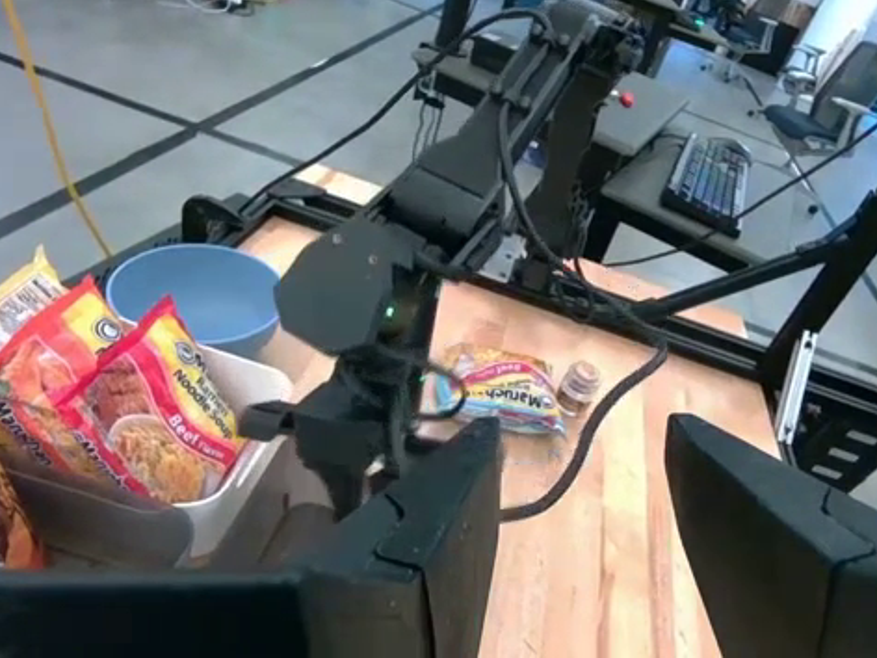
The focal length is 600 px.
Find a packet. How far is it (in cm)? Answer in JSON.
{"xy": [143, 409], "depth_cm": 41.5}
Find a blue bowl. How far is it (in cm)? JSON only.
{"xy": [218, 283], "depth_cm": 61.0}
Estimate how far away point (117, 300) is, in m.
0.524
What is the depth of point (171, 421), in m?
0.431
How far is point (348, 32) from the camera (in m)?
4.219
